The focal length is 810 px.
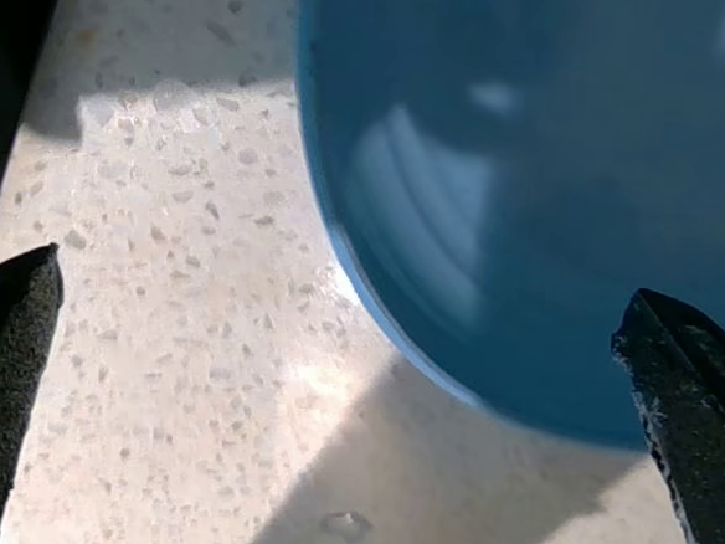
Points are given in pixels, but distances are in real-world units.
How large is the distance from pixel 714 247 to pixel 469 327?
6.3 cm

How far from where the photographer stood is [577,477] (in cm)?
24.0

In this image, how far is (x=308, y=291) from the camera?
172 millimetres

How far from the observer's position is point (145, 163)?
0.470ft

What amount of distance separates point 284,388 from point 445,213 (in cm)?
5.8

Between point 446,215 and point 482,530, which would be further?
point 482,530

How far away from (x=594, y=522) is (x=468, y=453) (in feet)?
0.214

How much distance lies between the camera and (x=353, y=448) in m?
0.209

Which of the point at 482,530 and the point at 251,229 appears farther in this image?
the point at 482,530

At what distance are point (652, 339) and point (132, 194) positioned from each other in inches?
3.59

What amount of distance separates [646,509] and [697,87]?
14.9 centimetres

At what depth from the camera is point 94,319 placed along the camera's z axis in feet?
0.533

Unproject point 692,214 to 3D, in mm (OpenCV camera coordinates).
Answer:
(70, -12, 184)

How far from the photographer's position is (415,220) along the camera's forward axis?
0.512 ft

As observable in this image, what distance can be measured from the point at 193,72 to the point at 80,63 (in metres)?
0.019

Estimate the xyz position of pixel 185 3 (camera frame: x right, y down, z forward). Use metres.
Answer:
(-0.028, -0.043, 0.128)

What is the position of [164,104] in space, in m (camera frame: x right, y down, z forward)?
(-0.034, -0.029, 0.138)

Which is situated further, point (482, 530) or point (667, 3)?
point (482, 530)

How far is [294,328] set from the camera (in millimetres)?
177

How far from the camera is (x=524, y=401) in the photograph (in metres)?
0.169

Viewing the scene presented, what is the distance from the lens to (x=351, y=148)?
139 millimetres
